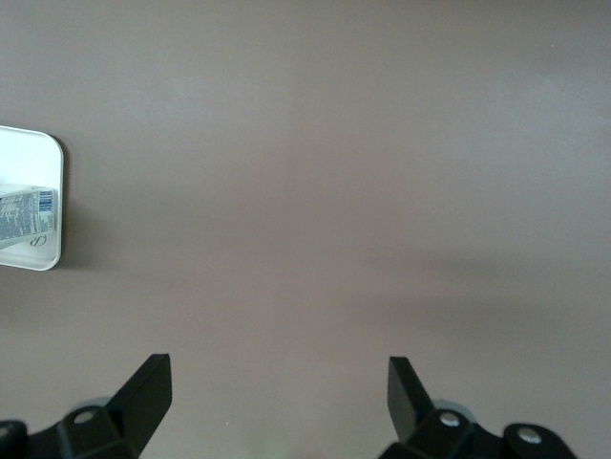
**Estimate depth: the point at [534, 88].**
0.521 meters.

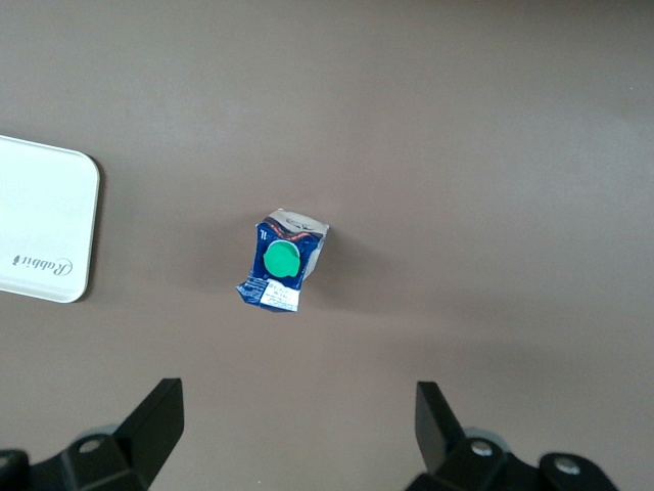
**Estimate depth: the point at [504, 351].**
0.575 meters.

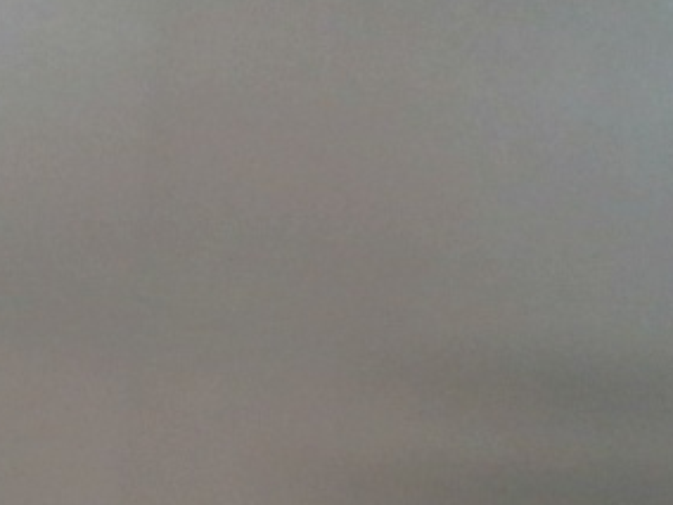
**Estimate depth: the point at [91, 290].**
0.559 meters.

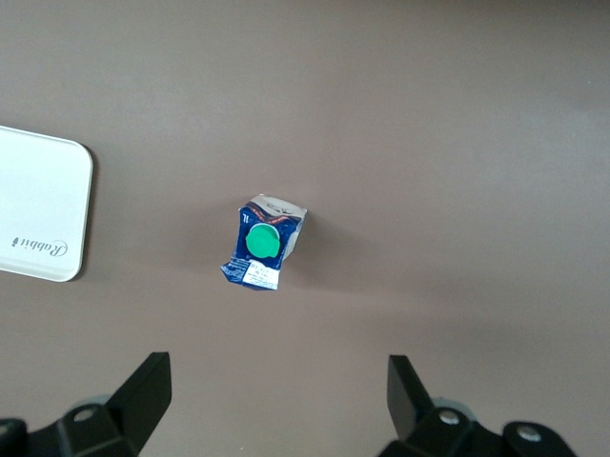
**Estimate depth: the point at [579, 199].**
0.542 meters.

